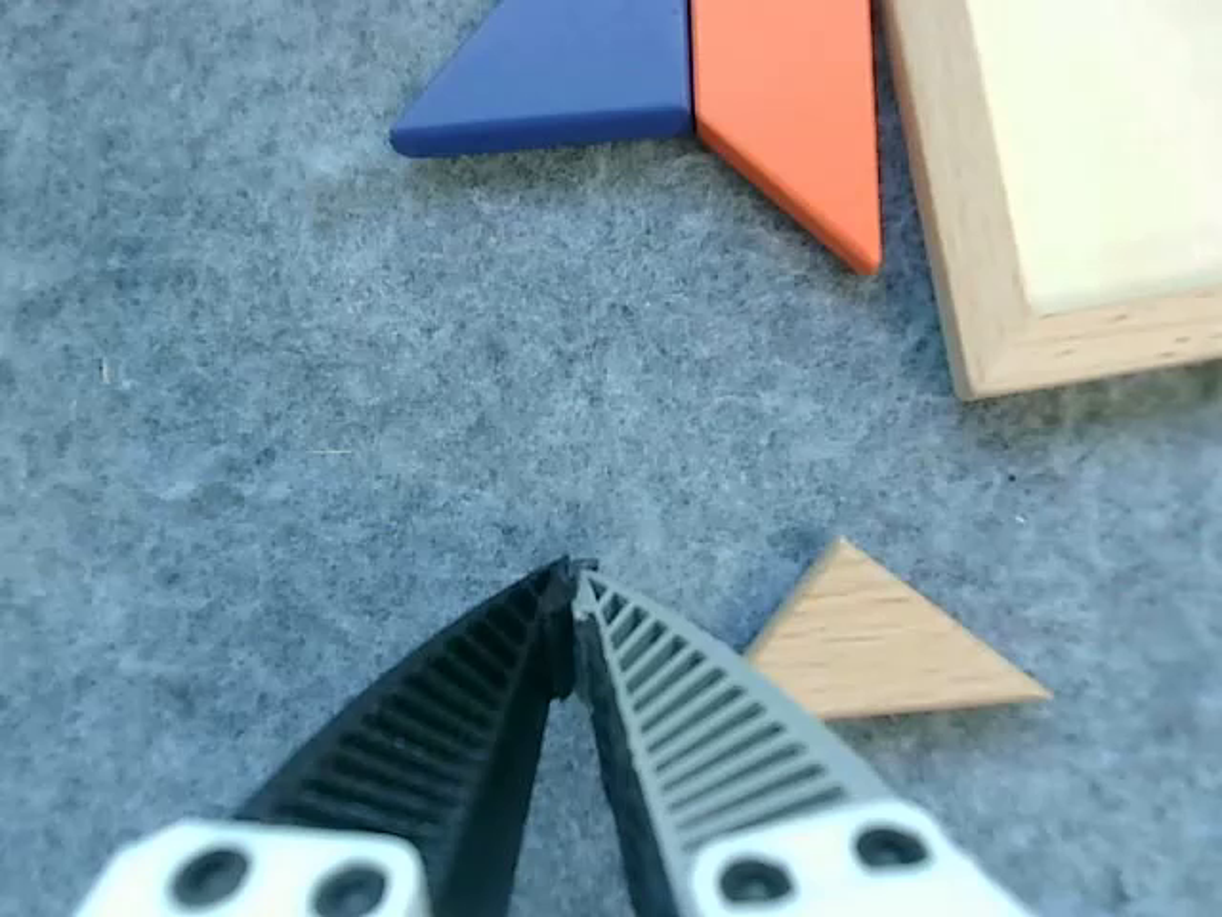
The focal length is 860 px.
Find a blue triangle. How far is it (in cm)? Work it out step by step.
Pixel: (554, 71)
Edge pixels: (433, 81), (688, 61)
Span in pixels = sqrt((688 - 433)^2 + (81 - 61)^2) = 256 px
Real span: about 3.8 cm
Distance = focal length * real span / span in pixels = 860 * 3.8 / 256 = 12.8 cm
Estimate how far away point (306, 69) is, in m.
0.138
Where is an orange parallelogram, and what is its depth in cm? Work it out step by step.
Pixel: (783, 67)
Edge pixels: (704, 140), (875, 132)
Span in pixels = sqrt((875 - 704)^2 + (140 - 132)^2) = 171 px
Real span: about 2.3 cm
Distance = focal length * real span / span in pixels = 860 * 2.3 / 171 = 11.6 cm
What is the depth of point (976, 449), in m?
0.122
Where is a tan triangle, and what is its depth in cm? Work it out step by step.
Pixel: (854, 644)
Edge pixels: (866, 715), (944, 612)
Span in pixels = sqrt((944 - 866)^2 + (715 - 612)^2) = 129 px
Real span: about 1.7 cm
Distance = focal length * real span / span in pixels = 860 * 1.7 / 129 = 11.3 cm
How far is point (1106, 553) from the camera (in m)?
0.119
